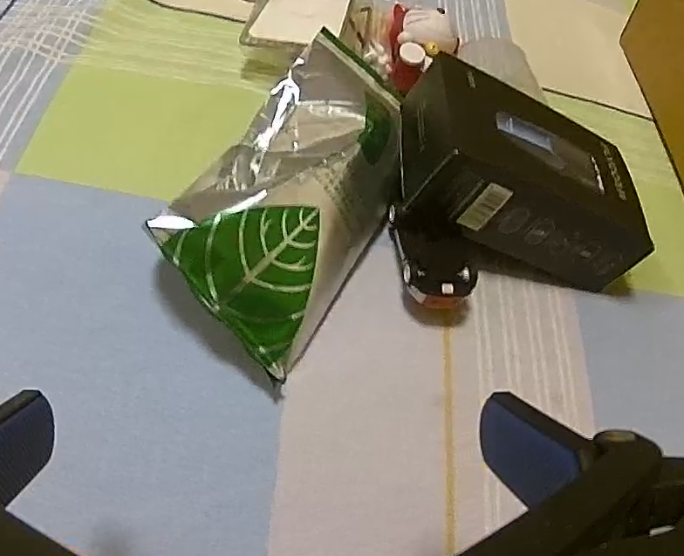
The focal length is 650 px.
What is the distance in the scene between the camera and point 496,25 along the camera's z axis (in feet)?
1.578

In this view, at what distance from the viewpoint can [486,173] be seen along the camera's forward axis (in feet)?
0.888

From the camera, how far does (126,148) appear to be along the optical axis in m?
0.316

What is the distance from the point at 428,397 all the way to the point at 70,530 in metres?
0.153

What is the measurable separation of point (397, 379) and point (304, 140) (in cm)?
11.5

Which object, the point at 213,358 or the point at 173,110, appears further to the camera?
the point at 173,110

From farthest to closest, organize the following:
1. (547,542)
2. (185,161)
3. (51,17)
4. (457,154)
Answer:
(51,17), (185,161), (457,154), (547,542)

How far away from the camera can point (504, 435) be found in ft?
0.423

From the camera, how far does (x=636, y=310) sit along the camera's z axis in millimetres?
333

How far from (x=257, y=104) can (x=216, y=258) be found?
0.143m

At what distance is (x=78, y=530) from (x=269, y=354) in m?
0.100

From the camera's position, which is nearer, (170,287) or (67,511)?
(67,511)

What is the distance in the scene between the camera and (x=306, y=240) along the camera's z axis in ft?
0.867

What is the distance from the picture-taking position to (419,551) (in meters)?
0.231

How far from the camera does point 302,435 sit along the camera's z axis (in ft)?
0.816

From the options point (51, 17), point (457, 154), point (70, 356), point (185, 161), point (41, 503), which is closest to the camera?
point (41, 503)

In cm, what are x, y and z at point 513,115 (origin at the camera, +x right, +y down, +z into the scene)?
(8.4, -7.7, 30.2)

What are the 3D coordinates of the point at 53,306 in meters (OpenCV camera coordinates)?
(-0.120, 0.013, 0.254)

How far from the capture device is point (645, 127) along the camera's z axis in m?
0.450

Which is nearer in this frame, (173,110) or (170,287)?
(170,287)

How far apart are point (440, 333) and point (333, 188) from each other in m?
0.082

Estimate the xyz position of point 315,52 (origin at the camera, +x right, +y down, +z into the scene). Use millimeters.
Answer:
(-13, -118, 330)

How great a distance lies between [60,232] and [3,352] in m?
0.066
